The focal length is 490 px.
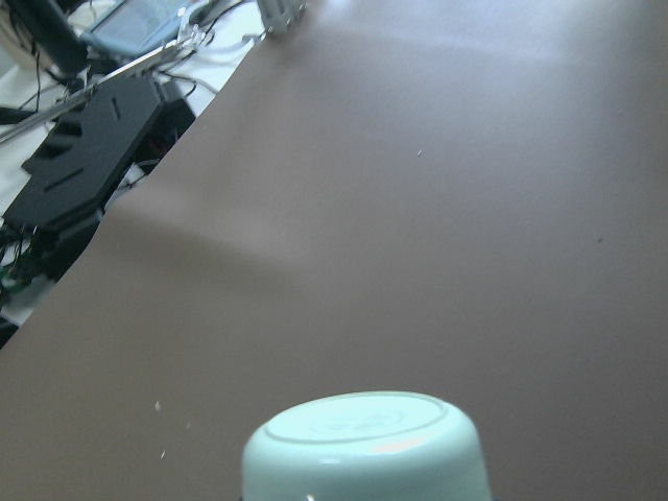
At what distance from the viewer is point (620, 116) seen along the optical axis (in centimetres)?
48.2

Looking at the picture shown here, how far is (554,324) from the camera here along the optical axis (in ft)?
1.259

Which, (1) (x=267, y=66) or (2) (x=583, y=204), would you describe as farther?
(1) (x=267, y=66)

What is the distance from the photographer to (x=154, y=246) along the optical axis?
53.0 cm

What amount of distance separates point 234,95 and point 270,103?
0.063 m

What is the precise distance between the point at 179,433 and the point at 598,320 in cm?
35.1

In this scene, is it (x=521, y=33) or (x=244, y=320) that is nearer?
(x=244, y=320)

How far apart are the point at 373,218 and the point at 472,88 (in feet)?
0.677

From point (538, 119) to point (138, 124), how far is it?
0.477m

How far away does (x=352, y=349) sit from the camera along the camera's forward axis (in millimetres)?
412

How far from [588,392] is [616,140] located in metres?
0.256

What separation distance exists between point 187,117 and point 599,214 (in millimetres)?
510

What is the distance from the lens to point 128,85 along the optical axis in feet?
2.221

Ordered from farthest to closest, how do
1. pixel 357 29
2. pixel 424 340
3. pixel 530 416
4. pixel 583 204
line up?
pixel 357 29 → pixel 583 204 → pixel 424 340 → pixel 530 416

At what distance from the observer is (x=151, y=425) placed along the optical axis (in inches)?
16.36

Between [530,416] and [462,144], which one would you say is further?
[462,144]

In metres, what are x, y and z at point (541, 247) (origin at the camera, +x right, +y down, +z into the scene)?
(0.180, -0.005, 0.423)

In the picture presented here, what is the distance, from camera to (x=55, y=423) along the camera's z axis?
43.8 centimetres

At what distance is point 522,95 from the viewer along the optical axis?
529 millimetres

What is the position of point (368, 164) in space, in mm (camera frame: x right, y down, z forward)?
(37, -96, 525)

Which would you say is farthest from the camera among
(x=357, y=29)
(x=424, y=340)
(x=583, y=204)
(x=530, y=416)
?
(x=357, y=29)

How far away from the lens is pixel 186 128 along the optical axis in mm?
653

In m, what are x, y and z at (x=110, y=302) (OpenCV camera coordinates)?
(-0.232, 0.050, 0.502)
